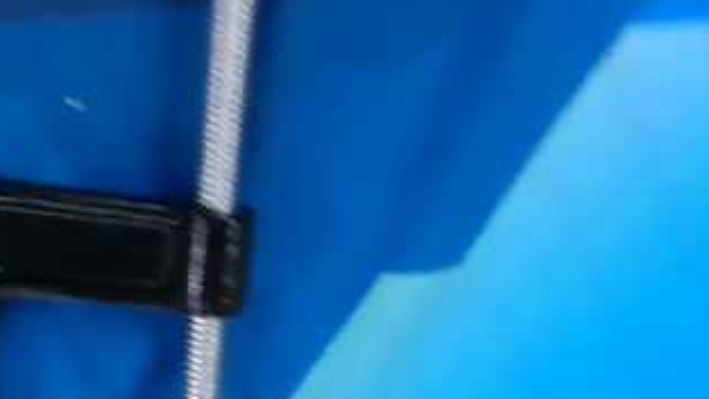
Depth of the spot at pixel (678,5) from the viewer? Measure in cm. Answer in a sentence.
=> The spot at pixel (678,5) appears at a camera distance of 39.4 centimetres.
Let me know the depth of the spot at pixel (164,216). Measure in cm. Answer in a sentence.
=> The spot at pixel (164,216) sits 35.0 centimetres from the camera.
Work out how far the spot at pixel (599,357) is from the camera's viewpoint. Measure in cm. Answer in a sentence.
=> The camera's distance to the spot at pixel (599,357) comes out to 42.3 centimetres.
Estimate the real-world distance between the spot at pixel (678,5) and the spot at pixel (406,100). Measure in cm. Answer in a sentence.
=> Measured in 3D, the distance from the spot at pixel (678,5) to the spot at pixel (406,100) is 10.3 centimetres.
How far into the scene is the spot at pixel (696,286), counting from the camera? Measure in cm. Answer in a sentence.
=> Measured from the camera, the spot at pixel (696,286) is 42.5 centimetres away.
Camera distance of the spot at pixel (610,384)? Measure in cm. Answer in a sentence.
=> In camera coordinates, the spot at pixel (610,384) has a depth of 42.7 centimetres.
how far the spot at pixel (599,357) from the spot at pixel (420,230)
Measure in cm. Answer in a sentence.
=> The segment joining the spot at pixel (599,357) and the spot at pixel (420,230) has a length of 9.4 centimetres.
